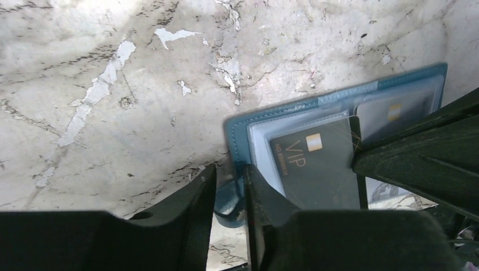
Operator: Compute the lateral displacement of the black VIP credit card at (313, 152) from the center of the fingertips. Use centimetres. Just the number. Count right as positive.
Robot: +5.3
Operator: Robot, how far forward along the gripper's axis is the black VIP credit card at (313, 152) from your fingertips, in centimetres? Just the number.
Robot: 1.2
